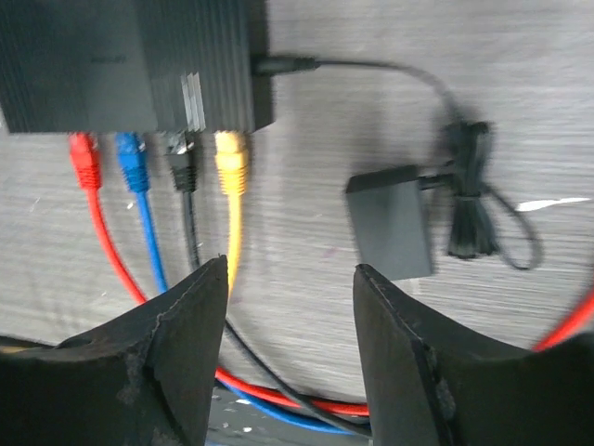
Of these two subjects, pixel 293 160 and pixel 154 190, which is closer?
pixel 293 160

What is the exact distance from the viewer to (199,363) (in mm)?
105

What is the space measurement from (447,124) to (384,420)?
0.452 ft

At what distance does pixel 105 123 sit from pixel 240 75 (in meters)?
0.07

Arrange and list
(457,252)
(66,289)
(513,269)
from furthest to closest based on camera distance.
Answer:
(66,289), (513,269), (457,252)

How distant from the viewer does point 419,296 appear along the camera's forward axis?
223 millimetres

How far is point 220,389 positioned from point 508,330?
0.645 ft

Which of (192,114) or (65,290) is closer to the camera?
(192,114)

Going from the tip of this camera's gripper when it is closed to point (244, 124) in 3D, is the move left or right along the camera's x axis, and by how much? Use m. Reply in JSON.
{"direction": "left", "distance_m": 0.019}

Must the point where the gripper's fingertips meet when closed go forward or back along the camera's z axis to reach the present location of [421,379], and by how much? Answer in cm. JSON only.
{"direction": "back", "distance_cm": 8.4}

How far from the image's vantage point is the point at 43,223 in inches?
10.50

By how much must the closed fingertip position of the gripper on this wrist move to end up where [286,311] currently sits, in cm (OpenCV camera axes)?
(-0.3, 3.8, 10.0)

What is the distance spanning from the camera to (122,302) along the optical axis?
27.9 centimetres

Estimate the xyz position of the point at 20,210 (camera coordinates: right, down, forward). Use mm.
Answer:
(-186, -8, 267)

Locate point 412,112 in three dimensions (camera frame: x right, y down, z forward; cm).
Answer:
(5.3, -5.1, 18.6)

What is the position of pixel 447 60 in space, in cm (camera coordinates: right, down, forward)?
(6.5, -7.0, 17.3)

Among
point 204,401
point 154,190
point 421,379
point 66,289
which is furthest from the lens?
point 66,289

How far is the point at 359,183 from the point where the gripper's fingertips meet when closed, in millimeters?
64

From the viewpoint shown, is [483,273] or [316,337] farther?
[316,337]

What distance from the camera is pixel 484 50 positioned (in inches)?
6.65

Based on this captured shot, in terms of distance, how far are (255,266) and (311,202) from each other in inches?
2.18

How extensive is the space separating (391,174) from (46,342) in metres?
0.30

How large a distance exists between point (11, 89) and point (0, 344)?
0.24m

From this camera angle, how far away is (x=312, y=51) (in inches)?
7.26

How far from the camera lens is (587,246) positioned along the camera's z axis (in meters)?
0.19

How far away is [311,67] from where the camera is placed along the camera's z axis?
176mm

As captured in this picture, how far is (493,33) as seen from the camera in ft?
0.54
